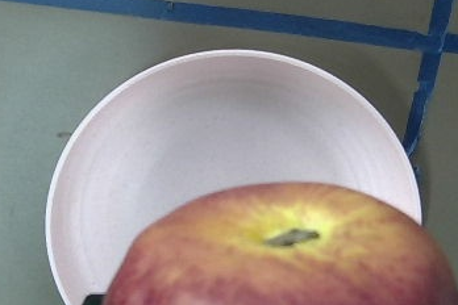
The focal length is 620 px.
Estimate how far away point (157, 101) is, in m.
0.312
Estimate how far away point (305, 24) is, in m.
0.316
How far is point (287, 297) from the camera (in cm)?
11.1
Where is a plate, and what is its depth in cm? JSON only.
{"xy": [209, 121], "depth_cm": 32.4}
